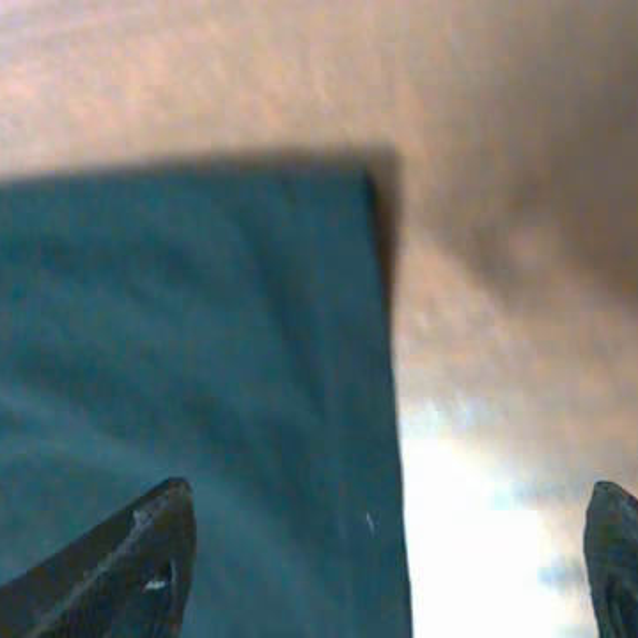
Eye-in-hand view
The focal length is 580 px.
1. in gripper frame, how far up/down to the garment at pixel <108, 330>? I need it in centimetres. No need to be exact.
2cm down
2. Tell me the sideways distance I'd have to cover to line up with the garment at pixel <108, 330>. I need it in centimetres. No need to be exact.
10cm to the left
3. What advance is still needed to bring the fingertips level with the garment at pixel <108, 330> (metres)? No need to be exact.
approx. 0.12m
